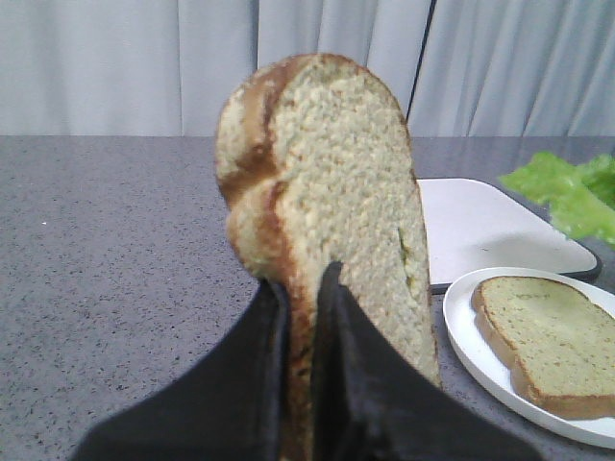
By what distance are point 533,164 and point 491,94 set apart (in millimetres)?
530

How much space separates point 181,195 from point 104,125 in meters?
0.24

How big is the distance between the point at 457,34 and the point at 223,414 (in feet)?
2.86

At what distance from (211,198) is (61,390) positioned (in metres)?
0.30

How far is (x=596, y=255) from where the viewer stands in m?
0.51

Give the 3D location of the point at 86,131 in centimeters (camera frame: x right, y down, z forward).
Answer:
(-33.5, -11.8, 71.6)

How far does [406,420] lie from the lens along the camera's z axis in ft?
0.21

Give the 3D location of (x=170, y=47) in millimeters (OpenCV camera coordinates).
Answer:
(-202, -237, 696)

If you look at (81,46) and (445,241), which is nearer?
(445,241)

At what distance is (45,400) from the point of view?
0.950 feet

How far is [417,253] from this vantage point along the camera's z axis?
163 millimetres

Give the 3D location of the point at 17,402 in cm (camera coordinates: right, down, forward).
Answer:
(-17.5, 11.7, 28.6)

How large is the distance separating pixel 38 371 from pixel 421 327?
268mm

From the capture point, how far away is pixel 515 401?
12.02 inches

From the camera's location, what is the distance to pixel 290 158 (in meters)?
0.11

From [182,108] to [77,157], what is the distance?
0.580ft

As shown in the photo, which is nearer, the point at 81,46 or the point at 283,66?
the point at 283,66

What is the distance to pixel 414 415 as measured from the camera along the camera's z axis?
6.5 cm

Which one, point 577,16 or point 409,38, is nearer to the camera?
point 409,38

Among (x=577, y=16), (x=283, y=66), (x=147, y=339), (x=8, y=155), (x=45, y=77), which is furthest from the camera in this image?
(x=577, y=16)

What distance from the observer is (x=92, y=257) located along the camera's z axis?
43.0 centimetres

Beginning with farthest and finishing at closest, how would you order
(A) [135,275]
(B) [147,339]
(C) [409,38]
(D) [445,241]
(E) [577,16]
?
(E) [577,16] > (C) [409,38] > (D) [445,241] > (A) [135,275] > (B) [147,339]

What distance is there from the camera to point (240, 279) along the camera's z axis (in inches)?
16.58
